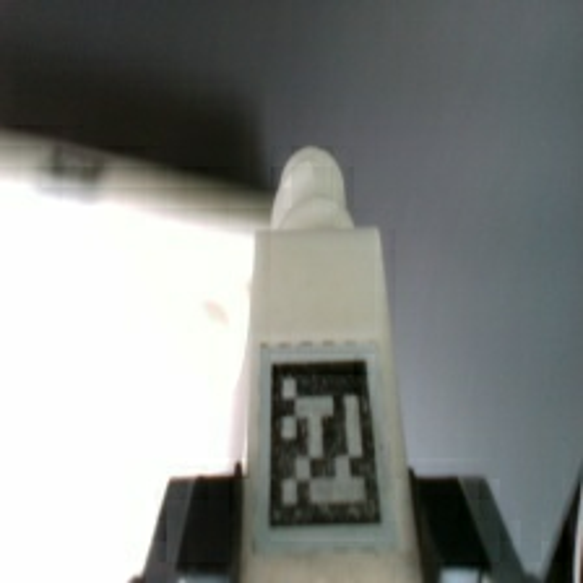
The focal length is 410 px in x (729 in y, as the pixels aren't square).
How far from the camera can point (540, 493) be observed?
244mm

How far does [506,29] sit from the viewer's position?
177mm

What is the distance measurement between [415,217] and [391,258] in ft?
0.051

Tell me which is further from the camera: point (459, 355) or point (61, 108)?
point (459, 355)

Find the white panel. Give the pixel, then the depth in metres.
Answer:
(105,287), 0.193 metres

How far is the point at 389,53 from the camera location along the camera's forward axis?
0.579ft

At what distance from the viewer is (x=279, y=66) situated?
6.88 inches

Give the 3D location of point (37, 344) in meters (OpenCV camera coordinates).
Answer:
(-0.124, 0.016, 0.198)

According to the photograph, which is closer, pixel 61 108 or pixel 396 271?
pixel 61 108

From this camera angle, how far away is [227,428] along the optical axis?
21.7 centimetres

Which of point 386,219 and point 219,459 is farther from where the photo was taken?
point 219,459

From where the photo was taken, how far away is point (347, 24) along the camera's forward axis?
17.2 cm

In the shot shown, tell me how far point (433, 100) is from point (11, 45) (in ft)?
0.582

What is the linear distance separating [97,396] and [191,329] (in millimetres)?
52

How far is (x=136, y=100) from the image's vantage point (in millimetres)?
175

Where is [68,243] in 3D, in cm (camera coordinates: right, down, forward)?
(-10.2, -1.1, 18.7)

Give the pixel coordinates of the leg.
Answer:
[324,339]

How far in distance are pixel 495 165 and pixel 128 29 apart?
0.165 m

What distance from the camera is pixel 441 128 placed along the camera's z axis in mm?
186
